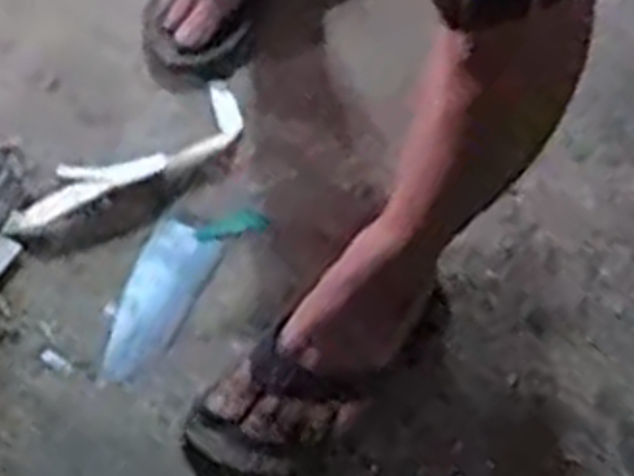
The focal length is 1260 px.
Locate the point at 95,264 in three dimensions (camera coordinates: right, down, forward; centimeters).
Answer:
(-19.7, 2.4, 110.8)

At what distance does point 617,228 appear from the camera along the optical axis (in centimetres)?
118.0

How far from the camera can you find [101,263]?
111.0 centimetres

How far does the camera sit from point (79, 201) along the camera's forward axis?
113.2cm

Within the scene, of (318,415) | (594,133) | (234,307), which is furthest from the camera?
(594,133)

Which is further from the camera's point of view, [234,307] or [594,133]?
[594,133]

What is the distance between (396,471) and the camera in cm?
107.0

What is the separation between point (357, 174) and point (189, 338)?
0.741 ft

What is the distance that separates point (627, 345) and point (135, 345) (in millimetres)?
428

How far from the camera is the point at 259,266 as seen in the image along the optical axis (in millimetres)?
1116

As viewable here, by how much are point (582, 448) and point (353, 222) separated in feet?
0.906

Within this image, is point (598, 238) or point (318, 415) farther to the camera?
point (598, 238)

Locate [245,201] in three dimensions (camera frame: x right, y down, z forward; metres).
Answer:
(-0.065, -0.033, 1.149)

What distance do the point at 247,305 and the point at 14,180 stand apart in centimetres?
24.2

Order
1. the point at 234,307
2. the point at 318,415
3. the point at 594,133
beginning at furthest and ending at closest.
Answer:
the point at 594,133 > the point at 234,307 > the point at 318,415

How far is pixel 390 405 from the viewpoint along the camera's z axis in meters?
1.107

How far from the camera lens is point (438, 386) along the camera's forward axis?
3.705 feet

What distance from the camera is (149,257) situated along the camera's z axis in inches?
44.11

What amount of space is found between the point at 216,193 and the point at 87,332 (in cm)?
18.1

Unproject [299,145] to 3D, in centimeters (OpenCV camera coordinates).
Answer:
(-1.7, -8.6, 118.2)

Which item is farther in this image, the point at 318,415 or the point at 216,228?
the point at 216,228

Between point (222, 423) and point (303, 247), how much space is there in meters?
0.187

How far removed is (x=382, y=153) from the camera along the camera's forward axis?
1183mm
